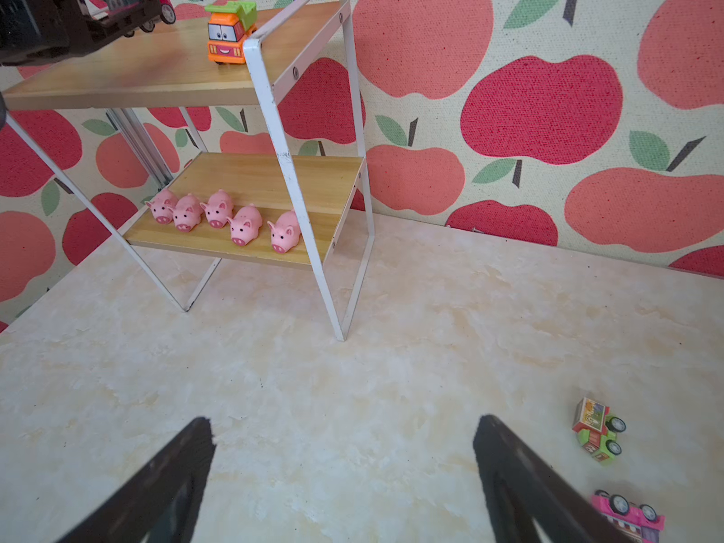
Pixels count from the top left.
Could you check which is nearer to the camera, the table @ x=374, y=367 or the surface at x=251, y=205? the surface at x=251, y=205
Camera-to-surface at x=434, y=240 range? 22 in
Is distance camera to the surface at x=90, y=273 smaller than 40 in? yes
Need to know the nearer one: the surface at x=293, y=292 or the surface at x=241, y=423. the surface at x=241, y=423
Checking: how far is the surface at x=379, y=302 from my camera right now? 19 in
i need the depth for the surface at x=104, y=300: 21 in
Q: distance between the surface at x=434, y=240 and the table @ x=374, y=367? 10 in
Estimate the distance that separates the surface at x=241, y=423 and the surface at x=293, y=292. 8 in
